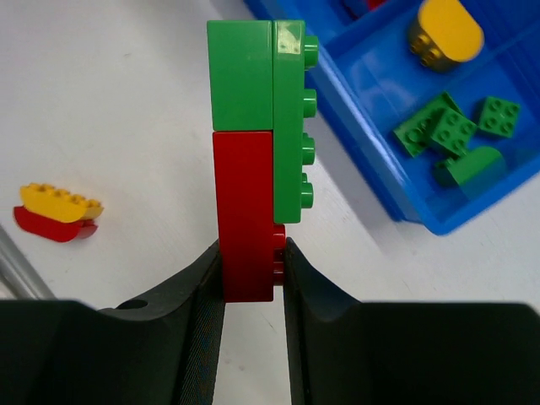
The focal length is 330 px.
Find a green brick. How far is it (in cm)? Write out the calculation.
Location: (239, 44)
Edges: (239, 21), (240, 130)
Apparent size = sqrt((240 - 239)**2 + (130 - 21)**2) = 109 px
Physical size ~ 3.1 cm
Distance from the camera = focal length * physical size / apparent size = 330 * 3.1 / 109 = 9.4 cm
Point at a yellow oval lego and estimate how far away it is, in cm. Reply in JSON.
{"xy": [44, 200], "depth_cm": 29.4}
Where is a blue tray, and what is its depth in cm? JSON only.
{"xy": [369, 82], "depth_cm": 31.7}
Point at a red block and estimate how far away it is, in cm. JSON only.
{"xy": [44, 227], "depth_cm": 29.5}
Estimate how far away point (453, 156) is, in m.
0.297
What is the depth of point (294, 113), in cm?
10.3
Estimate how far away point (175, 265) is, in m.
0.326
